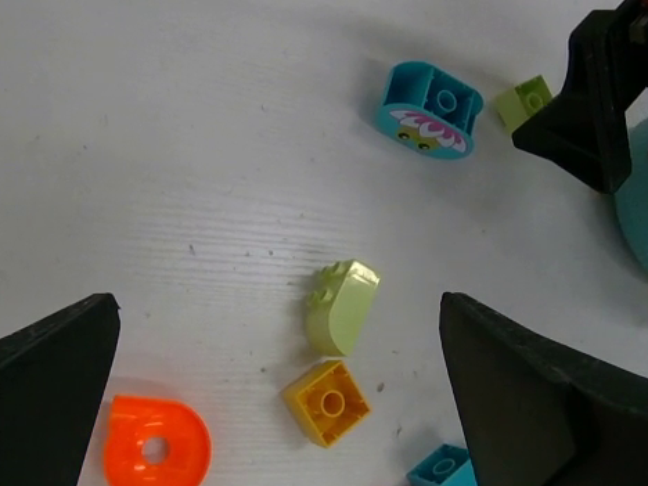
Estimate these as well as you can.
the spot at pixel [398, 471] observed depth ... 30.2 centimeters
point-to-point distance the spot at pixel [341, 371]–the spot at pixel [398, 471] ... 7.4 centimeters
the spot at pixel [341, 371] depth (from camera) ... 27.8 centimeters
